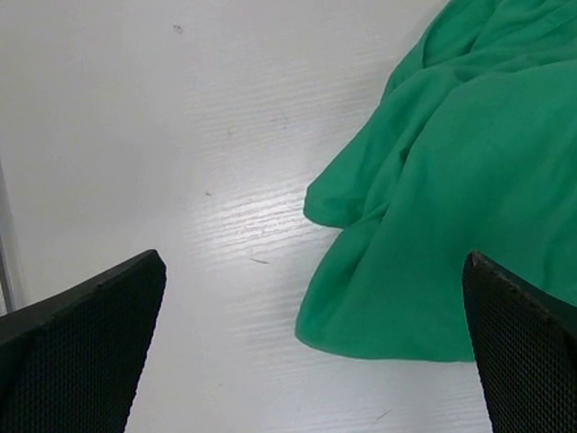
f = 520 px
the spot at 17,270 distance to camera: 39 centimeters.
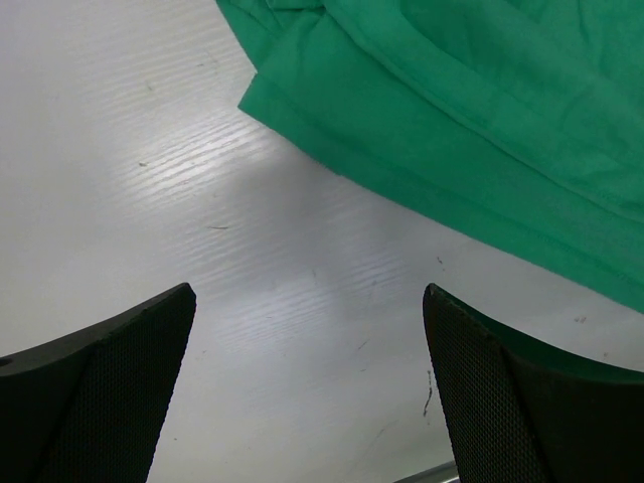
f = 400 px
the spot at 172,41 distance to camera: 22 centimeters.
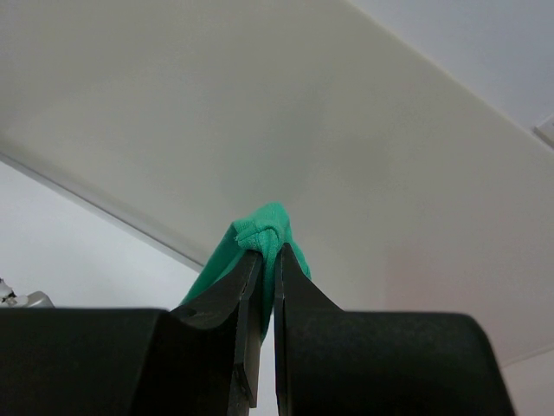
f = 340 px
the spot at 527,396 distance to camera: 65 centimeters.
